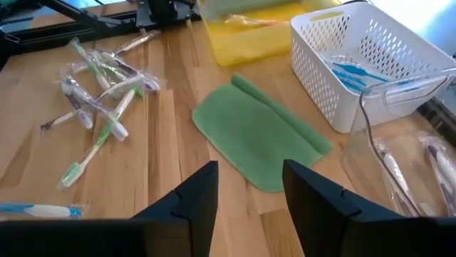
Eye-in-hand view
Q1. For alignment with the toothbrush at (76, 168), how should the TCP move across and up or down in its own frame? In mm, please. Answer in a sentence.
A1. The alignment correction needed for the toothbrush at (76, 168) in the end effector's frame is 229 mm to the left and 110 mm down.

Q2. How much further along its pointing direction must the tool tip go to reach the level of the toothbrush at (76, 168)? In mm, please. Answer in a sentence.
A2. The axial distance from the jaws to the toothbrush at (76, 168) is 183 mm.

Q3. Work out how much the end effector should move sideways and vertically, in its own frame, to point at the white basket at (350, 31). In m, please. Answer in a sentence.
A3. Aligning the claw with the white basket at (350, 31) in gripper coordinates takes 0.198 m to the right and 0.074 m up.

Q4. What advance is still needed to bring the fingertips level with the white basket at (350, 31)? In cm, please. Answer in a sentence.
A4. The approach depth from the fingertips to the white basket at (350, 31) is about 34.5 cm.

